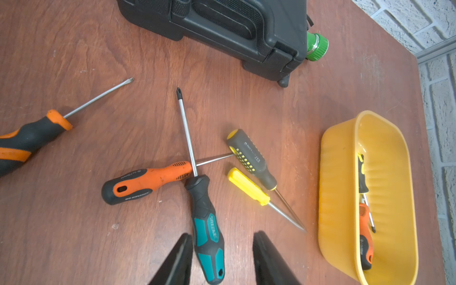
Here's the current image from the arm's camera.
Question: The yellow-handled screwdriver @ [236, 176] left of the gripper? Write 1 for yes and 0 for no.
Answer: 0

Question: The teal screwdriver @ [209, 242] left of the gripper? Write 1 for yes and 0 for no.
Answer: 1

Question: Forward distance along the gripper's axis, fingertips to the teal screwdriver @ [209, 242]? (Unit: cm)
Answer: Approximately 4.2 centimetres.

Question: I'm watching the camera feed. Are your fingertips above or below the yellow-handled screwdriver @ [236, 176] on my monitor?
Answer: Below.

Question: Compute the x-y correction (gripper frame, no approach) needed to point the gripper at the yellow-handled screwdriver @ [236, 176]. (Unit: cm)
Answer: Right: 1.5 centimetres, down: 3.5 centimetres.

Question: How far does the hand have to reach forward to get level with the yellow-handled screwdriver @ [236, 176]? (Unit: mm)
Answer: Approximately 102 millimetres.

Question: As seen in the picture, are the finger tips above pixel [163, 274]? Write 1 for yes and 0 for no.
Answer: 1.

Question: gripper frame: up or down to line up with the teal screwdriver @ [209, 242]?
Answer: Down.

